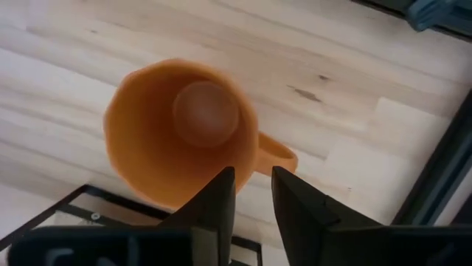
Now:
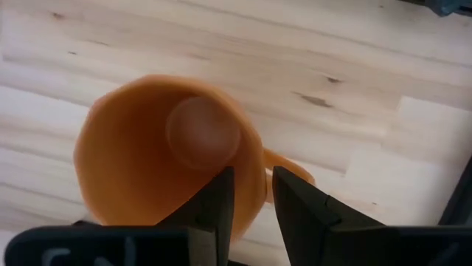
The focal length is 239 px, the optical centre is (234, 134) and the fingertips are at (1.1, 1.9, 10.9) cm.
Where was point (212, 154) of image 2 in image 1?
[213, 132]
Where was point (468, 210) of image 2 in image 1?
[424, 198]
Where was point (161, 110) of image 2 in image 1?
[172, 90]
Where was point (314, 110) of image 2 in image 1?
[304, 102]
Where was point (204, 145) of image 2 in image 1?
[207, 125]
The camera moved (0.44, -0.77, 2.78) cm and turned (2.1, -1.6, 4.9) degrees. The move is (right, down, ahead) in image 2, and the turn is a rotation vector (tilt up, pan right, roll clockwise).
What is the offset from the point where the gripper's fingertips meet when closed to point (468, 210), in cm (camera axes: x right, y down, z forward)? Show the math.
Match in image 1: (424, 198)
Lens distortion: small
Without the rotation = (424, 198) rotated by (-2.1, 1.6, -4.9) degrees = (442, 192)
Shift in x = 442 − 468 = -26 px
Pixels from centre = 442 − 234 = 208 px
Depth = (focal length × move right − pixels from centre × move ahead) ÷ shift = (239 × 0.44 − 208 × 2.78) ÷ (-26) = (105.16 − 578.24) ÷ (-26) = -473.08 ÷ (-26) = 18.2 cm
Right of the camera ≈ 18.0 cm
Down from the camera ≈ 5.8 cm
From the fingertips = (right, down, depth) − fingertips = (18.0, 5.8, 18.2) − (1.1, 1.9, 10.9) = (16.9, 3.9, 7.3) cm
Would closing now pinch that exact spot? no
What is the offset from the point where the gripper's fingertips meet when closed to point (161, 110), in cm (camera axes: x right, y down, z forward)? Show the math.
Match in image 1: (172, 90)
Lens distortion: small
Without the rotation = (172, 90) rotated by (-2.1, 1.6, -4.9) degrees = (176, 104)
Shift in x = 176 − 161 = 15 px
Pixels from centre = 176 − 234 = -58 px
Depth = (focal length × move right − pixels from centre × move ahead) ÷ shift = (239 × 0.44 − (-58) × 2.78) ÷ 15 = (105.16 − (-161.24)) ÷ 15 = 266.4 ÷ 15 = 17.8 cm
Right of the camera = (x − centre x) × depth ÷ focal length = (161 − 234) × 17.8 ÷ 239 = -5.4 cm
Down from the camera = (y − centre y) × depth ÷ focal length = (110 − 134) × 17.8 ÷ 239 = -1.8 cm
From the fingertips = (right, down, depth) − fingertips = (-5.4, -1.8, 17.8) − (1.1, 1.9, 10.9) = (-6.5, -3.7, 6.9) cm
Would closing now pinch that exact spot? no
